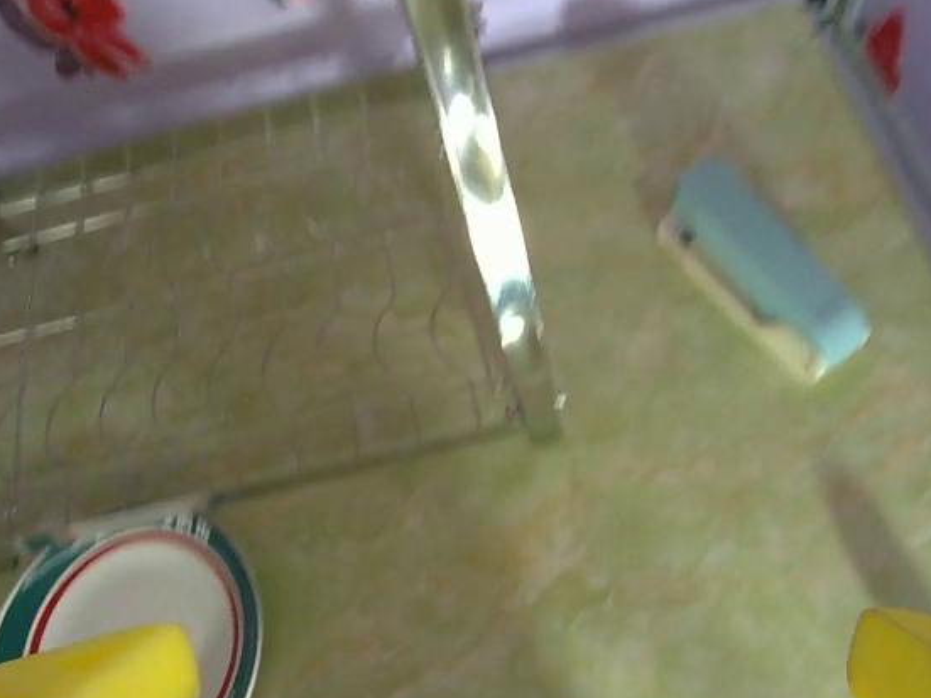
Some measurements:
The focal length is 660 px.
Q: To land on the blue stapler, should the plate at (x=169, y=572) move up or down on screen?
A: up
Q: In this image, would the plate at (x=169, y=572) be right or left of the blue stapler?
A: left
